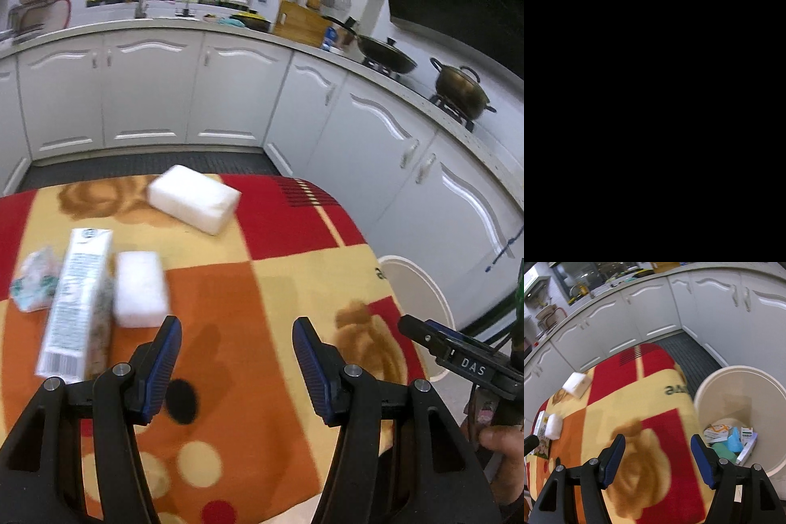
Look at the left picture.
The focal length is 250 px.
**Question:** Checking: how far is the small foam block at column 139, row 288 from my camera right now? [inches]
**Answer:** 6.6 inches

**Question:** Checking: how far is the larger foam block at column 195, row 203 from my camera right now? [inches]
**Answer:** 9.5 inches

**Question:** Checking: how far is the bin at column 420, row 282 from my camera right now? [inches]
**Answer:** 18.9 inches

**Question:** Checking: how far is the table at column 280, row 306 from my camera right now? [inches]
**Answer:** 9.2 inches

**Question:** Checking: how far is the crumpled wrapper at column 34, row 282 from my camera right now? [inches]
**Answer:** 5.6 inches

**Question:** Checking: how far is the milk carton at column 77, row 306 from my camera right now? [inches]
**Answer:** 5.0 inches

